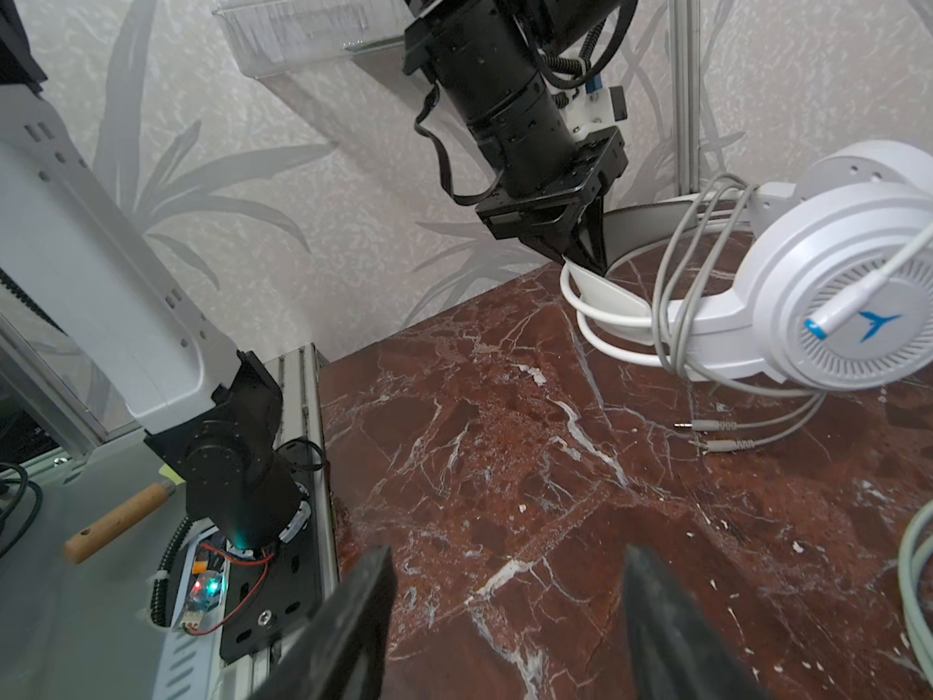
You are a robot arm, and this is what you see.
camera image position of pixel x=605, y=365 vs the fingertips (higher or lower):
higher
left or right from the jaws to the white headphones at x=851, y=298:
right
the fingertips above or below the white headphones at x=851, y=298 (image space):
below
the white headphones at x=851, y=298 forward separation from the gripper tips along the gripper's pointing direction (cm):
9.8
